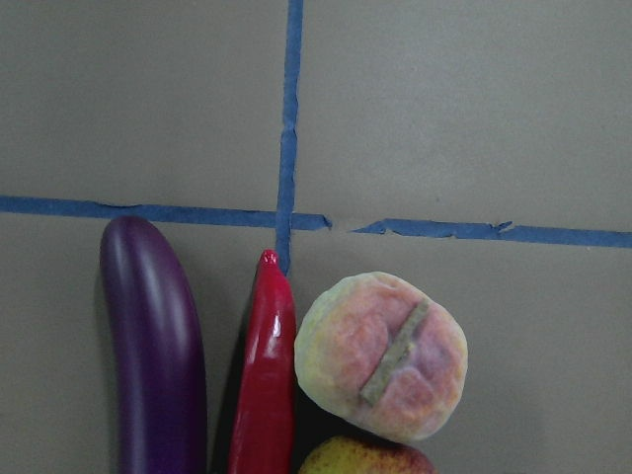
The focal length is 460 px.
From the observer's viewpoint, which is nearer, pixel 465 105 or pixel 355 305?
pixel 355 305

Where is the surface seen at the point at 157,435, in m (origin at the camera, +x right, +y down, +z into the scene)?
(-0.073, 0.092, 0.209)

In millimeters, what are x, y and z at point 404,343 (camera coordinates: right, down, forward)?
(37, 46, 194)

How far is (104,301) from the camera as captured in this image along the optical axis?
0.833 ft

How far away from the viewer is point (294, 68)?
29.4cm

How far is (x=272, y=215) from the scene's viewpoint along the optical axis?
0.27 metres

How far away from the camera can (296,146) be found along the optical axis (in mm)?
282

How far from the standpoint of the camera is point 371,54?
299 millimetres

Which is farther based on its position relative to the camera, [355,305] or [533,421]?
[533,421]

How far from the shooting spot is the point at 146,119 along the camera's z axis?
0.28 metres

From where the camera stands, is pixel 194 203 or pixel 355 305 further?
pixel 194 203

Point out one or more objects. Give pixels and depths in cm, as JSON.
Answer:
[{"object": "eggplant", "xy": [152, 346], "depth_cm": 21.8}]

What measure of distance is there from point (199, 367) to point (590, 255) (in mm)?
233

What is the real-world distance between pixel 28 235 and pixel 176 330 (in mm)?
114

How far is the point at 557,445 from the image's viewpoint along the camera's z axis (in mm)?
249

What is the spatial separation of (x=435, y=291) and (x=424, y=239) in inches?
1.24

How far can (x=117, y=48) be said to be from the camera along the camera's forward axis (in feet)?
0.96

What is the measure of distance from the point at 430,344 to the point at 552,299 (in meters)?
0.11
